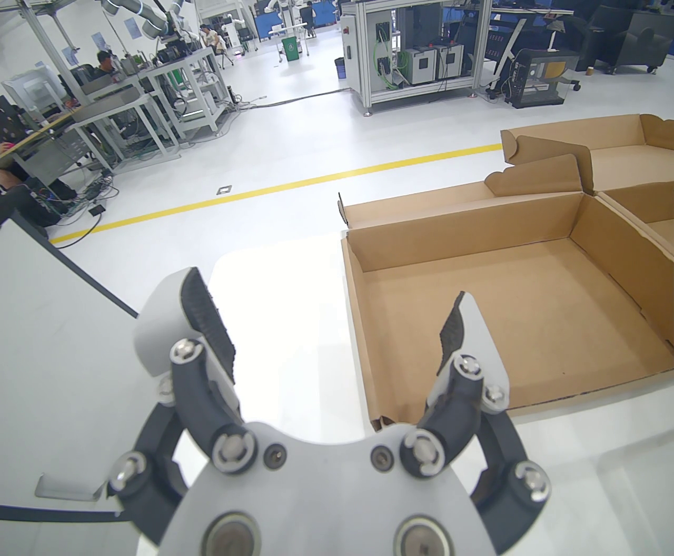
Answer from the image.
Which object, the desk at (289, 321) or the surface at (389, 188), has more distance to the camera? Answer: The surface at (389, 188).
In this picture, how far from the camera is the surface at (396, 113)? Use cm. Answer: Around 255.9 cm.
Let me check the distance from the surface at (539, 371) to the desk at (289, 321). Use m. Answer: Around 0.279 m.
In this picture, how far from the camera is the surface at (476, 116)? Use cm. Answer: Around 224.8 cm.
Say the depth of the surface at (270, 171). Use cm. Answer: Around 223.6 cm.
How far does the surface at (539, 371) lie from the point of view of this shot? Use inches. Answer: Around 9.2 in.
